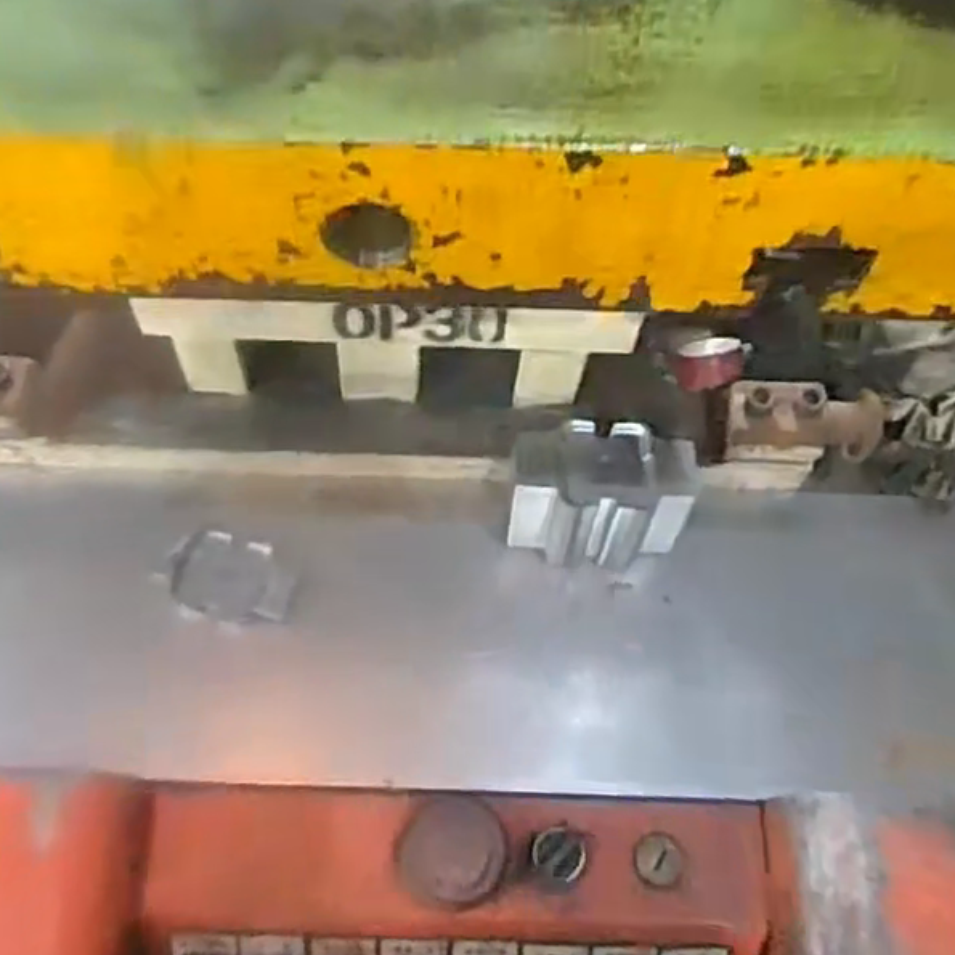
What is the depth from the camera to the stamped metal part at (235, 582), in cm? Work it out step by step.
Opposite edges: (163, 561), (294, 594)
True size across the line of sight: about 8.5 cm
Apparent size = sqrt((294 - 163)^2 + (594 - 561)^2) = 135 px
Focal length: about 1020 px
Depth = focal length * true size / apparent size = 1020 * 8.5 / 135 = 64.2 cm
